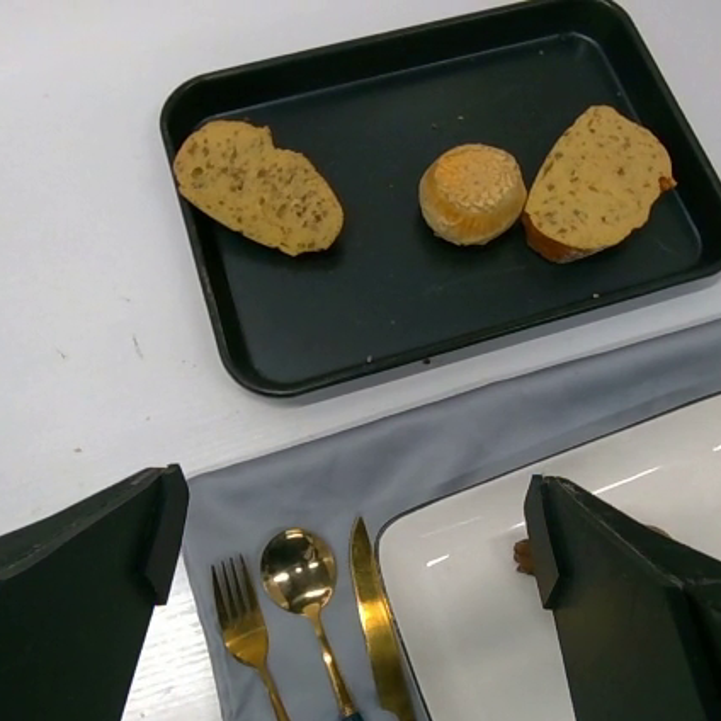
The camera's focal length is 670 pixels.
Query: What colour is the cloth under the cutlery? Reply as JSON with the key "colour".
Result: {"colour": "grey"}
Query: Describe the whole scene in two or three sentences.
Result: A dark baking tray holds two slices of bread and a small round bun. Below it, a fork, spoon and knife lie on a cloth beside a white dish with a dark rim, which has something brown in it. The two dark jaws of a gripper reach in from the left and right edges, and the right one partly hides the brown item.
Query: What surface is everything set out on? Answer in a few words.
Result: A white tabletop
Query: From this photo, how wide is the round bun at column 473, row 191 in mm?
Result: 65 millimeters.
